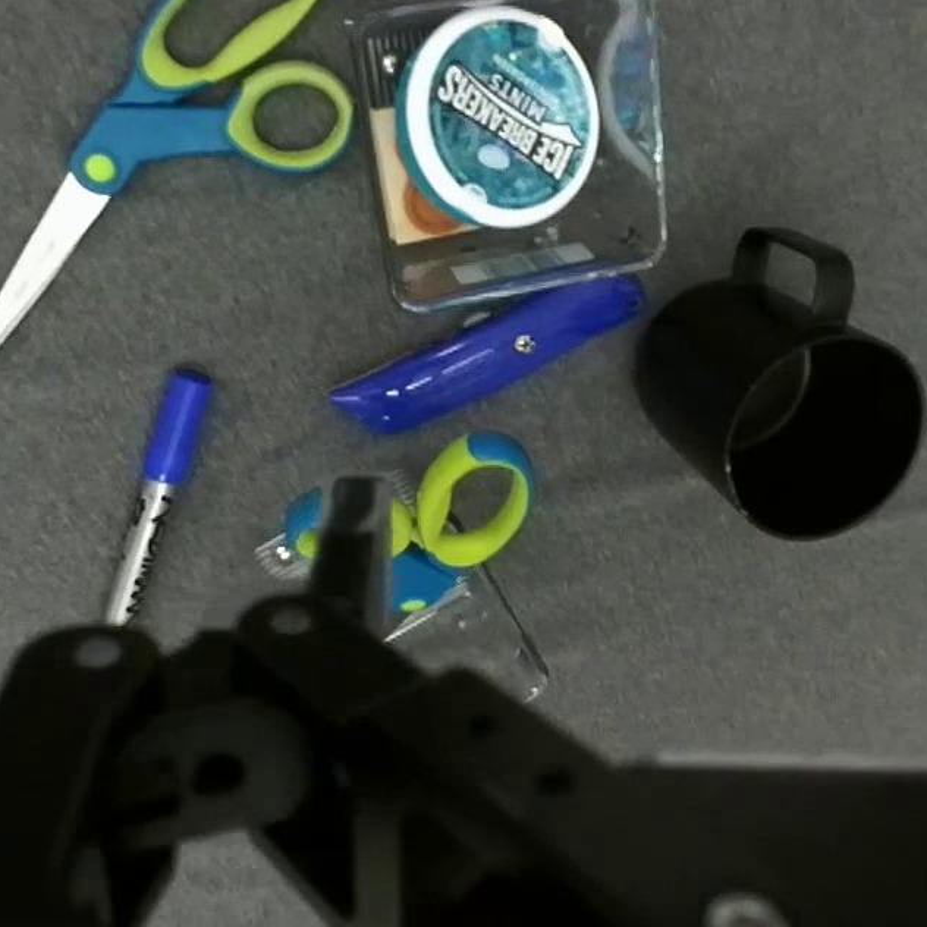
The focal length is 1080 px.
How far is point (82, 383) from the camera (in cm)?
42.8
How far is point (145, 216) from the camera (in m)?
0.410
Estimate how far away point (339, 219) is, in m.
0.429
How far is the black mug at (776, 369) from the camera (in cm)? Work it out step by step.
Physical span ≈ 11.4 cm
Edge pixels: (699, 285), (890, 493)
Apparent span = √((890 - 699)² + (493 - 285)²) = 282 px
Depth = focal length × physical span / apparent span = 1080 × 11.4 / 282 = 43.7 cm
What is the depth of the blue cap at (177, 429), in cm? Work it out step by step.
Physical span ≈ 4.8 cm
Edge pixels: (161, 482), (195, 371)
Apparent span = √((195 - 161)² + (482 - 371)²) = 116 px
Depth = focal length × physical span / apparent span = 1080 × 4.8 / 116 = 44.7 cm
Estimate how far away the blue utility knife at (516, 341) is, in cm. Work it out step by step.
Physical span ≈ 13.4 cm
Edge pixels: (355, 417), (639, 284)
Apparent span = √((639 - 355)² + (417 - 284)²) = 314 px
Depth = focal length × physical span / apparent span = 1080 × 13.4 / 314 = 46.1 cm
